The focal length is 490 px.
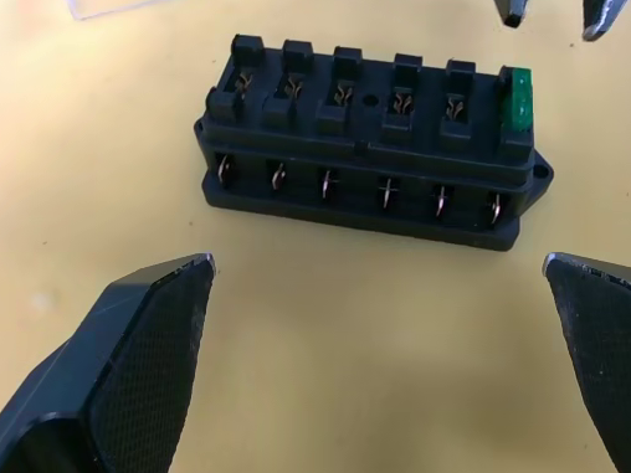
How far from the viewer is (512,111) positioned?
12.1 cm

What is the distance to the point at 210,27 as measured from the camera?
192mm

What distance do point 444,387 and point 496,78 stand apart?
0.085 meters

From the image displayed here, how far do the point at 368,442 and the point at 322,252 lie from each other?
0.054m

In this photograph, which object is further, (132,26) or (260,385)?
(132,26)

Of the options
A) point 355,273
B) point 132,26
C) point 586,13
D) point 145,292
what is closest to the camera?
point 145,292

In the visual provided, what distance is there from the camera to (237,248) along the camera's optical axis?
14.4cm

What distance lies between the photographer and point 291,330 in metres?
0.127

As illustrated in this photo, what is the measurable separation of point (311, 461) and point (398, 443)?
0.020 meters

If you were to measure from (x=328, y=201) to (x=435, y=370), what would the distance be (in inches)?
2.14

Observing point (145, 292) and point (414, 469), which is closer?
point (145, 292)

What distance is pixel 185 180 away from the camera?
0.157 meters

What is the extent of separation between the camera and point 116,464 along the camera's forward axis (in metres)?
0.062

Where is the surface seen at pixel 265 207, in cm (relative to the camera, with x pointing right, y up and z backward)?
(-1.5, 0.8, -14.6)

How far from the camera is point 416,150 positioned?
0.125 metres

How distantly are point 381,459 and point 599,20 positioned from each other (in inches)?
4.03

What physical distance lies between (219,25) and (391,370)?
0.148 meters

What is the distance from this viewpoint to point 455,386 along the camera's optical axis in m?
0.114

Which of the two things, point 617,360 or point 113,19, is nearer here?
point 617,360

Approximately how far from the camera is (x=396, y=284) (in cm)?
13.5

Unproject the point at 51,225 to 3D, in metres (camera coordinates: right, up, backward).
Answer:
(-0.078, 0.003, -0.148)

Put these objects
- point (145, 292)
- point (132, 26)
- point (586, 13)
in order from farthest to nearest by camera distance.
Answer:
1. point (132, 26)
2. point (586, 13)
3. point (145, 292)

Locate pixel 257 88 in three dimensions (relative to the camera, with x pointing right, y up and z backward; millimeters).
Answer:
(-16, 42, -140)
